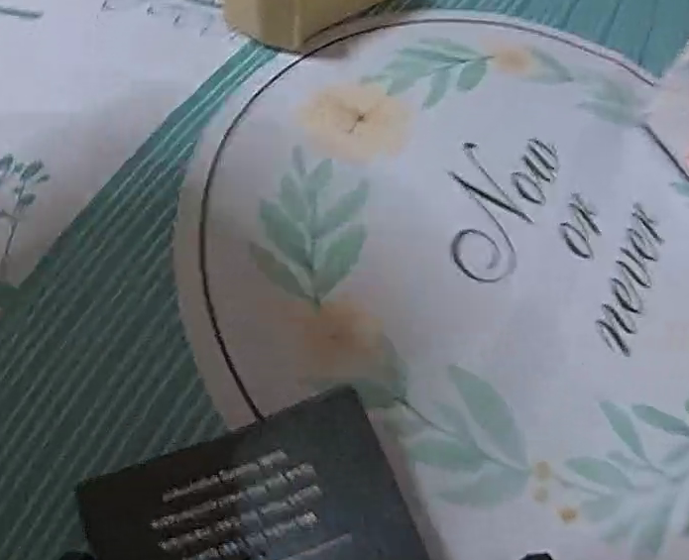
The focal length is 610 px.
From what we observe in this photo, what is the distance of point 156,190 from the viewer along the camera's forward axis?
6.27 inches

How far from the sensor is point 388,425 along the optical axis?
13.1 cm

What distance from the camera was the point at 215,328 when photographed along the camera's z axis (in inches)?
5.51

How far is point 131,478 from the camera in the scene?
11.2 centimetres

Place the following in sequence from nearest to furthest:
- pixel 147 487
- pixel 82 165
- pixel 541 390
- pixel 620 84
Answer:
pixel 147 487 → pixel 541 390 → pixel 82 165 → pixel 620 84

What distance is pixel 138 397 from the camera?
0.130m

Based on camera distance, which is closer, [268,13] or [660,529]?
[660,529]

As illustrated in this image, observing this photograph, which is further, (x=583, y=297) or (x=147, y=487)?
(x=583, y=297)

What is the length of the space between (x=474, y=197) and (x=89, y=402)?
4.45 inches

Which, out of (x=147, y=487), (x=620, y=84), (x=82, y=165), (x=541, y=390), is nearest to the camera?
(x=147, y=487)

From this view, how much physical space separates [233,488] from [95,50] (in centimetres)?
16.0

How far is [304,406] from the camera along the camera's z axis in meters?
0.122

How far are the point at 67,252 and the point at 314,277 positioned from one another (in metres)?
0.065

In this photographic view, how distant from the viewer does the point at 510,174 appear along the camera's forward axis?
0.172m

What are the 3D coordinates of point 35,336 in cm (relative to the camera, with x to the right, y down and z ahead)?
(-7.6, 1.2, 13.5)

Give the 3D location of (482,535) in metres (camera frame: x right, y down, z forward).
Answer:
(0.031, 0.054, 0.120)

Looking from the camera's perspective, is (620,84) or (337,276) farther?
(620,84)

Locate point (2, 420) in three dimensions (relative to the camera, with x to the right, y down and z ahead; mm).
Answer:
(-81, 30, 124)

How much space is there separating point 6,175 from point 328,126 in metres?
0.097

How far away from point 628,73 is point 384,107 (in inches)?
4.08

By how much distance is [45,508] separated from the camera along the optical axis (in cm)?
11.5

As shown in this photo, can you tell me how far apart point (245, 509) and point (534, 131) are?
0.464 feet

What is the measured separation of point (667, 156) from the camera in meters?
0.186
